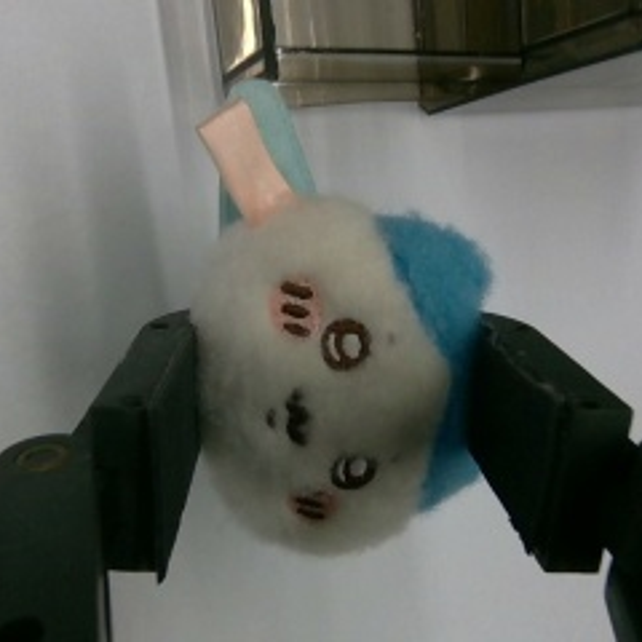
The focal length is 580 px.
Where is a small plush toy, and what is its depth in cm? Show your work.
Position in the image: (338, 300)
Opposite edges: (191, 311), (477, 327)
Apparent span = √((477 − 191)² + (327 − 311)²) = 286 px
Physical span ≈ 4.1 cm
Depth = focal length × physical span / apparent span = 580 × 4.1 / 286 = 8.3 cm
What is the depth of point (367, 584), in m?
0.19
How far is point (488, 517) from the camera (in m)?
0.21
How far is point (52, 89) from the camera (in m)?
0.13
